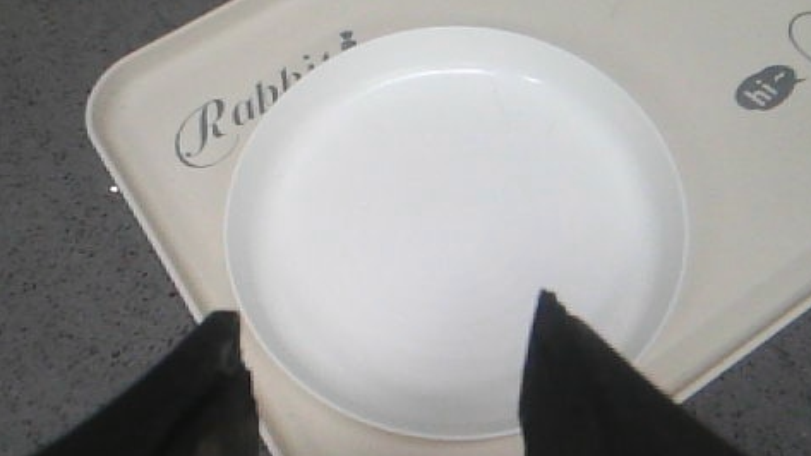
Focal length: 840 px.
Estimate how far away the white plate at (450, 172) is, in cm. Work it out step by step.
Real size ~ 18.2 cm
Edge pixels: (261, 343), (641, 113)
Apparent size = sqrt((641 - 261)**2 + (343 - 113)**2) = 444 px
Depth = focal length * real size / apparent size = 840 * 18.2 / 444 = 34.4 cm
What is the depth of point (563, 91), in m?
0.37
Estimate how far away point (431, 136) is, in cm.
37.3
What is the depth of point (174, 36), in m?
0.40
